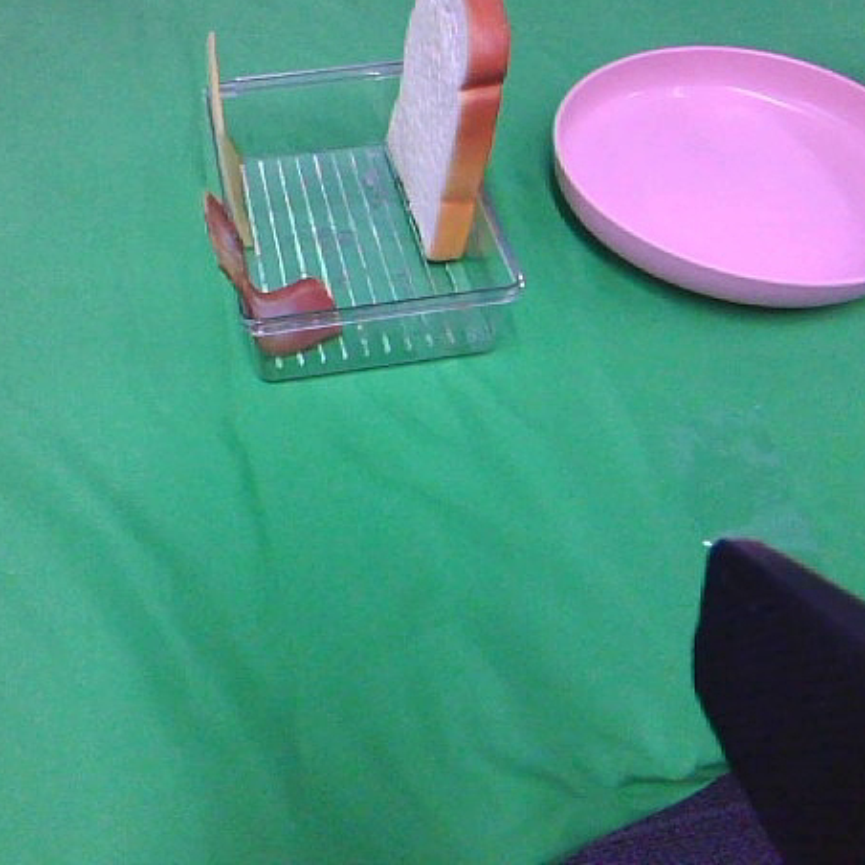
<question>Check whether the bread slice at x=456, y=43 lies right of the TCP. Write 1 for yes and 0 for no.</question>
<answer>1</answer>
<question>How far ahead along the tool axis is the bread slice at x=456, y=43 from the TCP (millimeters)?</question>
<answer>363</answer>
